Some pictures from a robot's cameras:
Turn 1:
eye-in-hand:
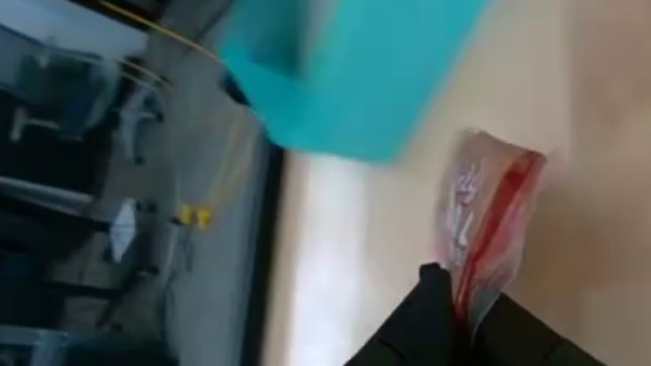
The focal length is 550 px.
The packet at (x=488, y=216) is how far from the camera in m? About 0.09 m from the camera.
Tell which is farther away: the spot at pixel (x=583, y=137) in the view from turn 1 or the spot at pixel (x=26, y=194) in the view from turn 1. The spot at pixel (x=26, y=194) in the view from turn 1 lies farther out.
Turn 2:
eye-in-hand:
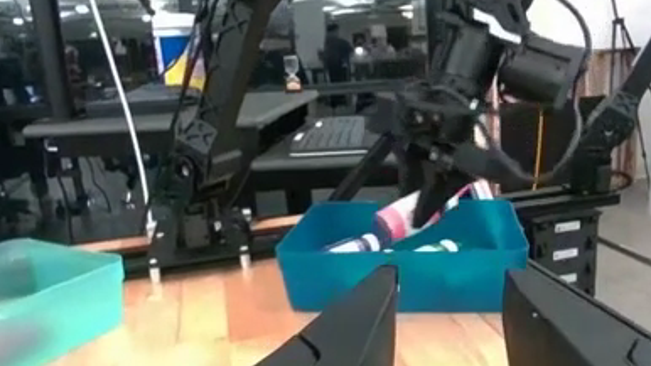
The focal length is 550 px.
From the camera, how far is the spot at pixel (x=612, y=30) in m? Its depth is about 3.45 m.
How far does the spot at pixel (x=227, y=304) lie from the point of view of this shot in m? The depth is 0.61 m.
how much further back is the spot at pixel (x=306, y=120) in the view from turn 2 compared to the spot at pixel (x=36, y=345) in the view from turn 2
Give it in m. Just about 0.85 m.
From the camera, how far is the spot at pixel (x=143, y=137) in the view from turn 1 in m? Estimated at 4.47 m.
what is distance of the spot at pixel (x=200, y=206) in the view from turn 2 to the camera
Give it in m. Close to 0.72 m.
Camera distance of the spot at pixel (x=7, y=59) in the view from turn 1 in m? Depth: 4.02 m.
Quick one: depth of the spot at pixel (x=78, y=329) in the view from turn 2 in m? Somewhere near 0.55 m.
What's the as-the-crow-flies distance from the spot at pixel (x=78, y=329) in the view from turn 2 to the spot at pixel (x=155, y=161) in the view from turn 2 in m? The distance is about 0.54 m.
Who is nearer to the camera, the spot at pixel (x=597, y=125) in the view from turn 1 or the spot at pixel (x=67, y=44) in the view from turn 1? That would be the spot at pixel (x=597, y=125) in the view from turn 1.
